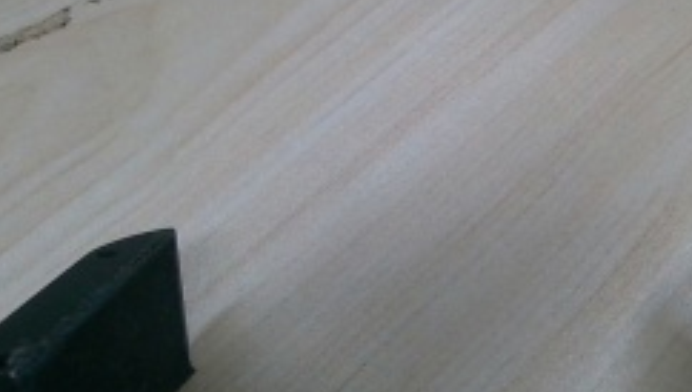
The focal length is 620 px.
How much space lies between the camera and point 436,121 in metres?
0.124

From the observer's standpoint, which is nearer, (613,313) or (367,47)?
(613,313)

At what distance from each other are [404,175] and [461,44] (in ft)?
0.116

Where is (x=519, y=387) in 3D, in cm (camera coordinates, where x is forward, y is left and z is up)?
(9.7, -2.8, -3.1)

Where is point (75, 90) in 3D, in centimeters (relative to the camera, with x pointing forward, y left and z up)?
(13.4, 5.5, 2.2)

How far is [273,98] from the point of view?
13.0 centimetres

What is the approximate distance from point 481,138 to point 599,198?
0.083 ft

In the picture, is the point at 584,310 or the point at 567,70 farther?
the point at 567,70

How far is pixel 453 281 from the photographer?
0.107 meters

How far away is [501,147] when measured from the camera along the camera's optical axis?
0.120 meters

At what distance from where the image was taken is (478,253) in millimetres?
109

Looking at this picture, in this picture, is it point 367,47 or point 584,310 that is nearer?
point 584,310

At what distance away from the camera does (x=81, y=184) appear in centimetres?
12.3

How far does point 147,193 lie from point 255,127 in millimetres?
24

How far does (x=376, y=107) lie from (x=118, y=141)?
0.051 metres

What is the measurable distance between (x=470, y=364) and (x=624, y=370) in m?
0.025

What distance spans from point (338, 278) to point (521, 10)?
0.244 feet

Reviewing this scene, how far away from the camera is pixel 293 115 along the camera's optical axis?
0.417 feet

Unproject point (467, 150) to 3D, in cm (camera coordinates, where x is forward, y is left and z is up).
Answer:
(12.0, -2.4, 0.9)

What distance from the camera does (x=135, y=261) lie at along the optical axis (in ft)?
0.254

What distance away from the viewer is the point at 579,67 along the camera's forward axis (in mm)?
128
